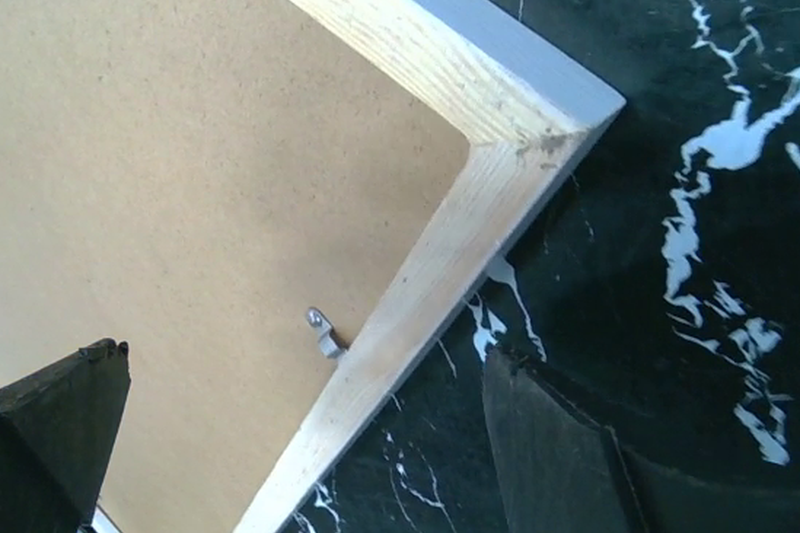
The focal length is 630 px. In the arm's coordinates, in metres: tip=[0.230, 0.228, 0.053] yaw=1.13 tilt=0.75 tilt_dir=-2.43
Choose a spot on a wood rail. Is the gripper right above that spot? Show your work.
Wood rail: pixel (443, 274)
Spot straight below the gripper: (389, 288)
Gap right in the picture ~ 0.017 m
Gap up in the picture ~ 0.011 m
Picture right, in the arm's axes = (cos(yaw), sin(yaw)) = (cos(1.13), sin(1.13)) = (0.427, 0.904)
Picture up, in the arm's axes = (-sin(yaw), cos(yaw)) = (-0.904, 0.427)
Move = gap right * picture right + gap up * picture up = 0.017 * (0.427, 0.904) + 0.011 * (-0.904, 0.427) = (-0.003, 0.020) m
New position = tip + move = (0.230, 0.228) + (-0.003, 0.020) = (0.227, 0.248) m
Distance to move = sqrt((-0.003)**2 + 0.020**2) = 0.02022 m
Lined up (within 0.02 m)? 0.02022 >= 0.02, so no
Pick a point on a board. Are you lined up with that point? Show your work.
Board: pixel (137, 143)
Spot straight below the gripper: (389, 288)
Gap right in the picture ~ -0.107 m
Gap up in the picture ~ 0.015 m
Picture right, in the arm's axes = (cos(yaw), sin(yaw)) = (cos(1.13), sin(1.13)) = (0.427, 0.904)
Picture up, in the arm's axes = (-sin(yaw), cos(yaw)) = (-0.904, 0.427)
Move = gap right * picture right + gap up * picture up = -0.107 * (0.427, 0.904) + 0.015 * (-0.904, 0.427) = (-0.059, -0.090) m
New position = tip + move = (0.230, 0.228) + (-0.059, -0.090) = (0.171, 0.138) m
Distance to move = sqrt((-0.059)**2 + (-0.090)**2) = 0.108 m
Lined up (within 0.02 m)? 0.108 >= 0.02, so no
